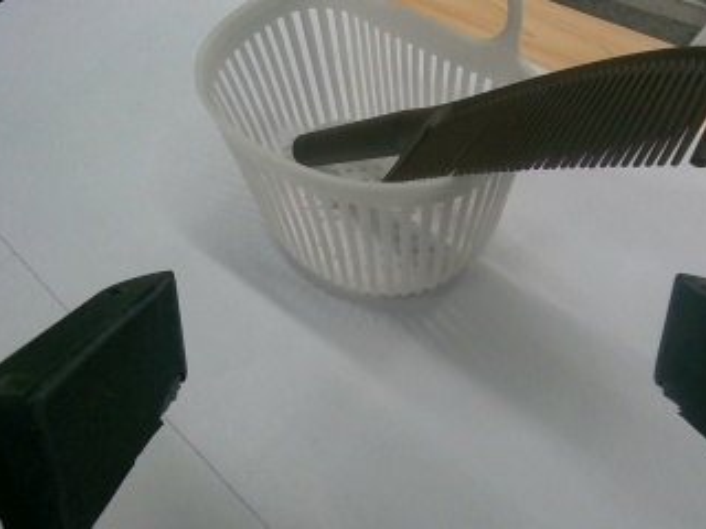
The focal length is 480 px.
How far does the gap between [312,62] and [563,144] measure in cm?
16.3

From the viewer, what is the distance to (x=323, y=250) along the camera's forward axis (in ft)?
0.679

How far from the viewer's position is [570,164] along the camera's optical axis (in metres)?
0.117

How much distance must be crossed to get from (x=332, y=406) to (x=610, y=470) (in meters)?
0.117

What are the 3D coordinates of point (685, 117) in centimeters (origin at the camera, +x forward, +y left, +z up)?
(10.4, -7.5, 3.3)

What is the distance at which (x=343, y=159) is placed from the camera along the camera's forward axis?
0.239 m

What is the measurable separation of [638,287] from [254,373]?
187 millimetres

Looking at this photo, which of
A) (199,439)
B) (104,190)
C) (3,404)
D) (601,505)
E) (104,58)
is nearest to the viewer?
(3,404)

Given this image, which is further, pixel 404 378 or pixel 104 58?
pixel 104 58

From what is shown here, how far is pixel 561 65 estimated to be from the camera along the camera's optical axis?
1.096 ft

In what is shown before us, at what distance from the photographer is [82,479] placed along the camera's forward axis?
0.064 m

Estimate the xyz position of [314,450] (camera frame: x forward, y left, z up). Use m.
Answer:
(0.205, 0.016, -0.079)

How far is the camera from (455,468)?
0.639 feet

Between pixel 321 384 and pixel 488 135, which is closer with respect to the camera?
pixel 488 135

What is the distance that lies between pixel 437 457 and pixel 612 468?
70 mm

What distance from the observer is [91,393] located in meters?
0.065

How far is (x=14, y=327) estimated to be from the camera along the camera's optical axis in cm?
25.3

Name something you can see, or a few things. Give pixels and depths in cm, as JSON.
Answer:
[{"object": "dark comb", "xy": [579, 115], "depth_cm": 12.9}, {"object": "white slatted basket", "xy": [349, 232], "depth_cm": 18.5}]
